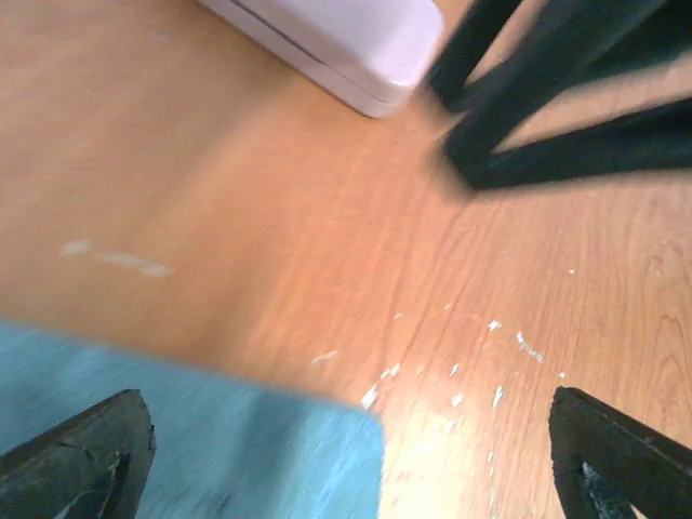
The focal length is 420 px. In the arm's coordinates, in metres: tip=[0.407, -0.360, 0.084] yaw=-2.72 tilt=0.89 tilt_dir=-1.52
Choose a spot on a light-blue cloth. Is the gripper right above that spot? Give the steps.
Light-blue cloth: pixel (245, 451)
Going straight down, the gripper lands at: (290, 419)
Offset right in the picture ≈ -0.014 m
Offset up in the picture ≈ -0.008 m
Picture right, in the arm's axes = (cos(yaw), sin(yaw)) = (cos(-2.72), sin(-2.72)) = (-0.912, -0.409)
Picture up, in the arm's axes = (-sin(yaw), cos(yaw)) = (0.409, -0.912)
Move = offset right × picture right + offset up × picture up = -0.014 × (-0.912, -0.409) + (-0.008) × (0.409, -0.912) = (0.009, 0.013) m
Target = tip + move = (0.407, -0.360) + (0.009, 0.013) = (0.416, -0.347) m
Length of the move = √(0.009² + 0.013²) = 0.016 m
Lined up (within 0.02 m)? 0.016 < 0.02, so yes
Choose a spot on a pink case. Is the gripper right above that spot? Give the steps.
Pink case: pixel (366, 49)
Going straight down, the gripper lands at: (290, 419)
Offset right in the picture ≈ 0.026 m
Offset up in the picture ≈ 0.161 m
Picture right, in the arm's axes = (cos(yaw), sin(yaw)) = (cos(-2.72), sin(-2.72)) = (-0.912, -0.409)
Picture up, in the arm's axes = (-sin(yaw), cos(yaw)) = (0.409, -0.912)
Move = offset right × picture right + offset up × picture up = 0.026 × (-0.912, -0.409) + 0.161 × (0.409, -0.912) = (0.042, -0.157) m
Target = tip + move = (0.407, -0.360) + (0.042, -0.157) = (0.449, -0.517) m
Length of the move = √(0.042² + (-0.157)²) = 0.163 m
Lined up (within 0.02 m)? 0.163 ≥ 0.02, so no
